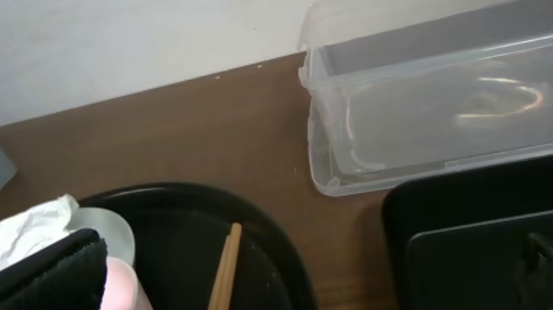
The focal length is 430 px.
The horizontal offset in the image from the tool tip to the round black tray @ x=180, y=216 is 0.112 m left.
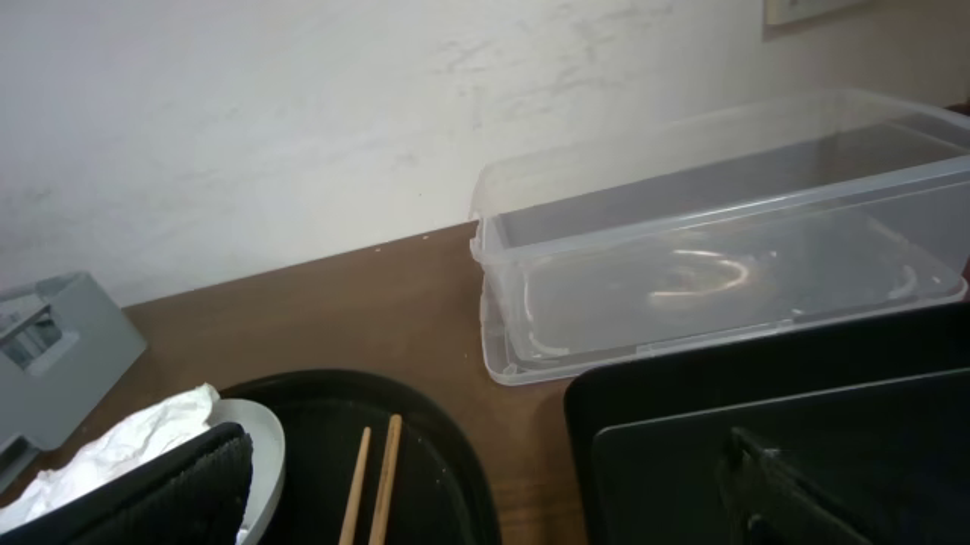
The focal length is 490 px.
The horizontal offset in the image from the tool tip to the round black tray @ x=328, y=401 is 0.120 m left.
